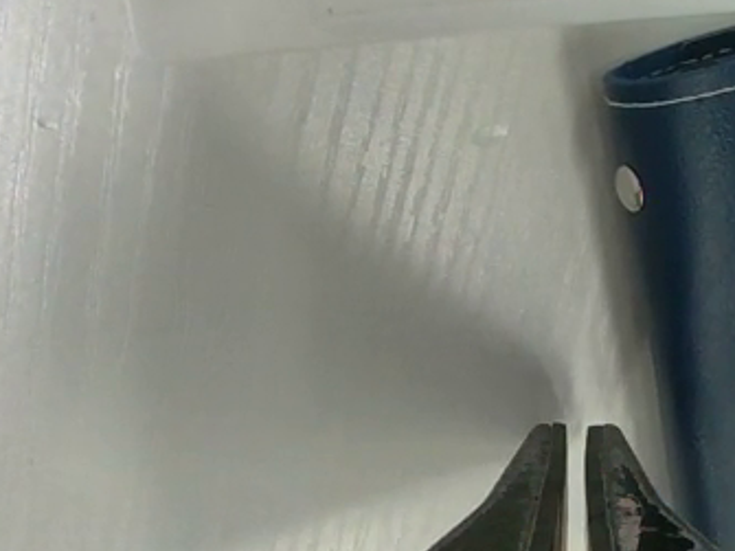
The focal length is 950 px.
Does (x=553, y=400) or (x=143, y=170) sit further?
(x=553, y=400)

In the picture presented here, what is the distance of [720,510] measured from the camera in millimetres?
143

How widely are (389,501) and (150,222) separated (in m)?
0.054

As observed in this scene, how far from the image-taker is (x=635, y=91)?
0.406 ft

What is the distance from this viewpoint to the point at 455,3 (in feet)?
0.317

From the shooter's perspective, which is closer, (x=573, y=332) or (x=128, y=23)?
(x=128, y=23)

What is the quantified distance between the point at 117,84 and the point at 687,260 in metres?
0.076

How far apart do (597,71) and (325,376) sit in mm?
59

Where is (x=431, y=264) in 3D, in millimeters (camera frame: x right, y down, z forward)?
(10, -2, 138)

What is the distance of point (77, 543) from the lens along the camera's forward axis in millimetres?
137

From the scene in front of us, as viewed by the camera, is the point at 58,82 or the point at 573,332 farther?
the point at 573,332

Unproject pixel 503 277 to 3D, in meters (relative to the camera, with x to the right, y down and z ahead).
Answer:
(0.020, 0.000, 0.142)

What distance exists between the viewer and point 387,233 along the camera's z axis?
0.445ft

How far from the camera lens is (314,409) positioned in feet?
0.460

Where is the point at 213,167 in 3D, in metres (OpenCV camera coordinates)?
(-0.018, -0.013, 0.128)

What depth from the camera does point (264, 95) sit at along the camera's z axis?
12.7cm

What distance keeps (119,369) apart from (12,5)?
0.045 metres

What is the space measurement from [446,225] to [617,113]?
1.14 inches

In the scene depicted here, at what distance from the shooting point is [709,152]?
0.124 metres

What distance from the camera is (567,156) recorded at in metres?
0.138
